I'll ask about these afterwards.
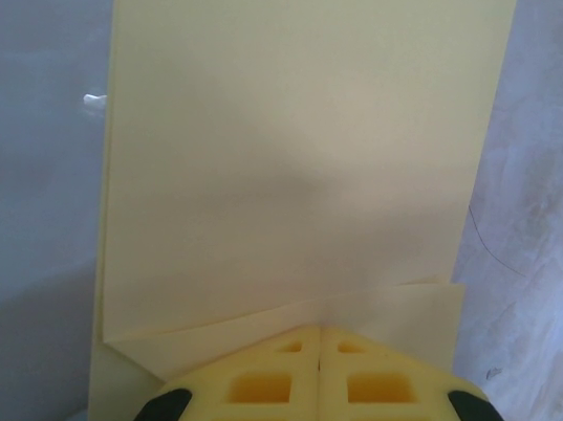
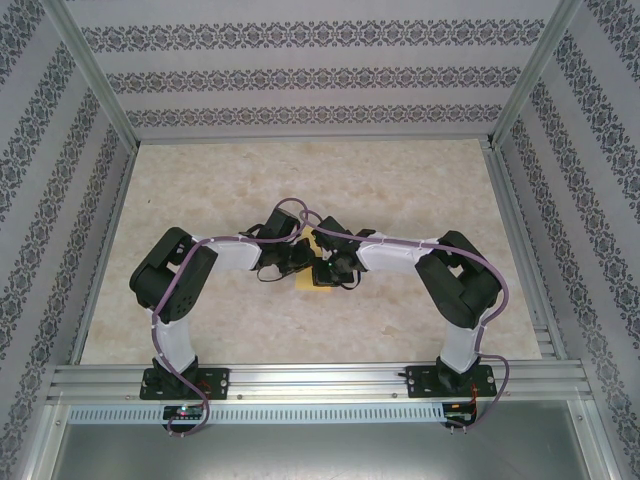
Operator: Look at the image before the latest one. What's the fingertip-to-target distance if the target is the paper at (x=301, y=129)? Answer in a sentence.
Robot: I'd put it at 5.0 cm.
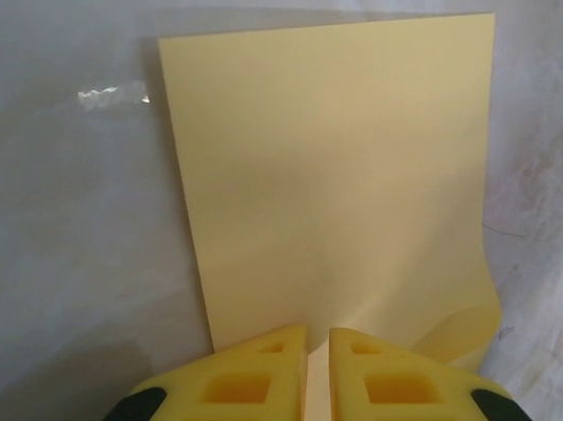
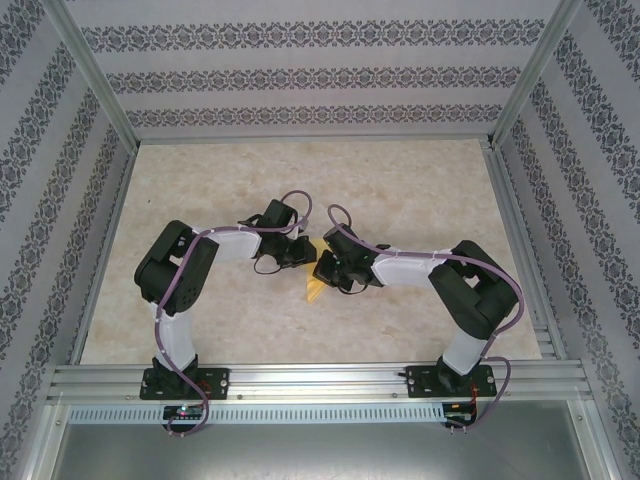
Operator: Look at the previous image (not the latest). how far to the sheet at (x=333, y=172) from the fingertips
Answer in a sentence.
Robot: Distance is 4.0 cm.
